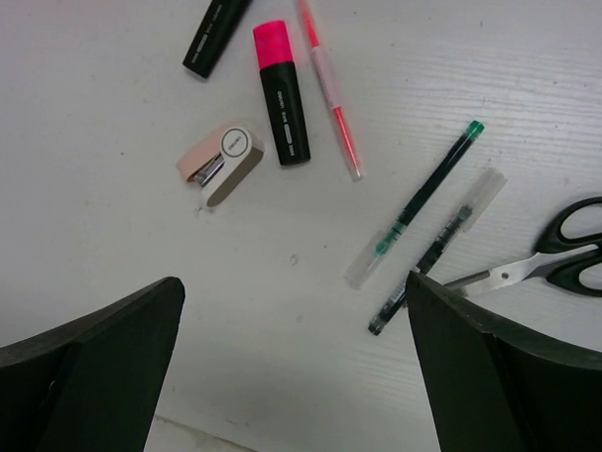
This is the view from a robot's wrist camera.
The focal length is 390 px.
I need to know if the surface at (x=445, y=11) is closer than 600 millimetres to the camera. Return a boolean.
true
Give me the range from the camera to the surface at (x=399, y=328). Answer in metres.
0.283
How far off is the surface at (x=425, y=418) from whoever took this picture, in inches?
11.0
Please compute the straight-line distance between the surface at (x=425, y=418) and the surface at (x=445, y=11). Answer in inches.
11.5
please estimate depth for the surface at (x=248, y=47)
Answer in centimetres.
30.9
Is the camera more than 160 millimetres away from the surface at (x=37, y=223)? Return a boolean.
true
